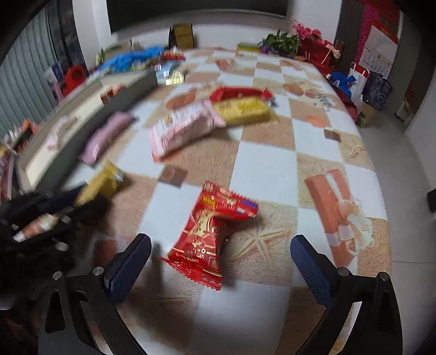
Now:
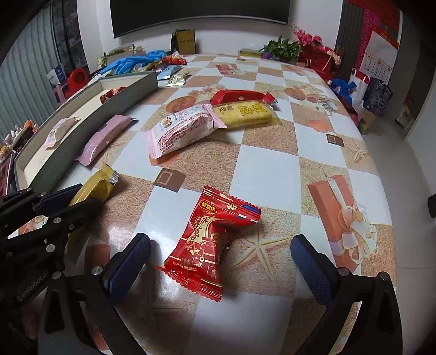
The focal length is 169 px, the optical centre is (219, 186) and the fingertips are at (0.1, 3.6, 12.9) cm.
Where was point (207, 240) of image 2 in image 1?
[208, 233]
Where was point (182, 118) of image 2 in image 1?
[183, 116]
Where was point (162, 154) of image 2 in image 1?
[164, 152]
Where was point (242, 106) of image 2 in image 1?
[240, 104]
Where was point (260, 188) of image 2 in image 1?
[258, 183]
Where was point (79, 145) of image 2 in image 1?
[81, 144]
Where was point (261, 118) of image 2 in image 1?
[259, 115]
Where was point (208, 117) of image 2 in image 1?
[208, 115]
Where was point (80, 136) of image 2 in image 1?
[82, 135]
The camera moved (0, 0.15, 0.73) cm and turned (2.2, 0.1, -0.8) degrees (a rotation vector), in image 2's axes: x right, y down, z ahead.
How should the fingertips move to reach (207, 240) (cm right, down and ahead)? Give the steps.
Match in image 1: (208, 233)
Lens distortion: small
With the camera's turn undone = (208, 233) rotated by (-2.2, -0.1, 0.8) degrees = (207, 240)
Disparity in x = 207 - 207 = 0 px, too small to triangulate
Depth by eye ~ 8.8 cm
Right of the camera = (x - centre x) * depth / focal length = (207 - 219) * 8.8 / 169 = -0.6 cm
Down from the camera = (y - centre y) * depth / focal length = (240 - 186) * 8.8 / 169 = 2.8 cm
From the fingertips = (right, down, depth) - fingertips = (-0.6, 2.8, 8.8) - (0.1, 3.6, 12.9) = (-0.7, -0.8, -4.1) cm
Between the fingers? maybe
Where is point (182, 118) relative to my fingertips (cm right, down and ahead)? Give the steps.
Match in image 1: (183, 116)
Lens distortion: small
With the camera's turn undone = (183, 116) rotated by (-2.2, -0.1, 0.8) degrees = (184, 123)
Disparity in y = 123 - 118 = 5 px, too small to triangulate
Depth by eye ~ 15.1 cm
Right of the camera ~ -3.6 cm
Down from the camera ~ -6.6 cm
From the fingertips = (right, down, depth) - fingertips = (-3.6, -6.6, 15.1) - (0.1, 3.6, 12.9) = (-3.7, -10.2, 2.2) cm
Between the fingers? no
